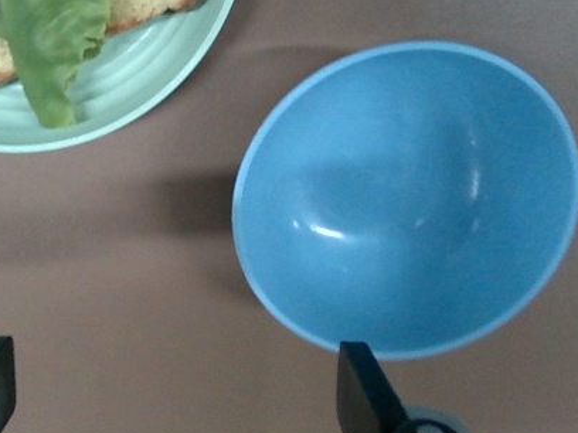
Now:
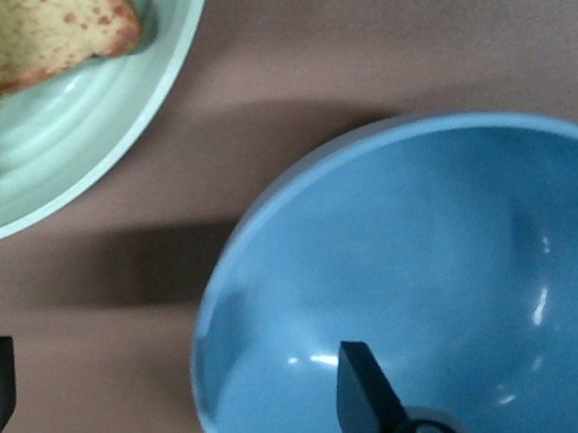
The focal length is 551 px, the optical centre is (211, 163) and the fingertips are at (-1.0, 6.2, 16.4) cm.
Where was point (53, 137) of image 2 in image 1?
[133, 70]
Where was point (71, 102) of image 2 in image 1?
[146, 46]
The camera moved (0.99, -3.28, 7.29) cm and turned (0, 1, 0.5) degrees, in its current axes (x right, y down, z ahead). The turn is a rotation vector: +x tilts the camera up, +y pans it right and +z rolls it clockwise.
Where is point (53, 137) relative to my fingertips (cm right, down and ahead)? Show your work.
Match in image 1: (133, 70)
Lens distortion: small
Without the rotation = (133, 70) rotated by (0, -1, -0.5) degrees = (122, 70)
Shift in x = 122 − 53 = 69 px
Pixels from centre = 122 − 211 = -89 px
Depth = (focal length × move right − pixels from centre × move ahead) ÷ shift = (551 × 0.99 − (-89) × 7.29) ÷ 69 = (545.49 − (-648.81)) ÷ 69 = 1194.3 ÷ 69 = 17.3 cm
Right of the camera = (x − centre x) × depth ÷ focal length = (53 − 211) × 17.3 ÷ 551 = -5.0 cm
Down from the camera = (y − centre y) × depth ÷ focal length = (137 − 163) × 17.3 ÷ 551 = -0.8 cm
Offset = (right, down, depth) − fingertips = (-5.0, -0.8, 17.3) − (-1.0, 6.2, 16.4) = (-4.0, -7.0, 0.9) cm
Between the fingers? no
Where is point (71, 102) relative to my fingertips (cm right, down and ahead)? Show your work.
Match in image 1: (146, 46)
Lens distortion: small
Without the rotation = (146, 46) rotated by (0, -1, -0.5) degrees = (135, 46)
Shift in x = 135 − 71 = 64 px
Pixels from centre = 135 − 211 = -76 px
Depth = (focal length × move right − pixels from centre × move ahead) ÷ shift = (551 × 0.99 − (-76) × 7.29) ÷ 64 = (545.49 − (-554.04)) ÷ 64 = 1099.53 ÷ 64 = 17.2 cm
Right of the camera = (x − centre x) × depth ÷ focal length = (71 − 211) × 17.2 ÷ 551 = -4.4 cm
Down from the camera = (y − centre y) × depth ÷ focal length = (102 − 163) × 17.2 ÷ 551 = -1.9 cm
Offset = (right, down, depth) − fingertips = (-4.4, -1.9, 17.2) − (-1.0, 6.2, 16.4) = (-3.4, -8.1, 0.8) cm
Between the fingers? no
